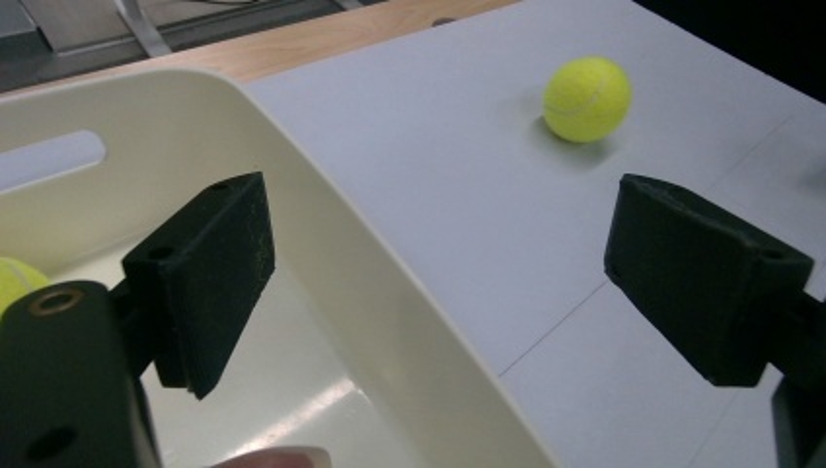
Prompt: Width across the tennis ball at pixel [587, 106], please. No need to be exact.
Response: 6 centimeters

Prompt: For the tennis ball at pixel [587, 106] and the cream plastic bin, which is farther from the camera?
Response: the tennis ball

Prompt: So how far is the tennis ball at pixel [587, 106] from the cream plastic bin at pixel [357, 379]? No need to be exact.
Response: 25 centimeters

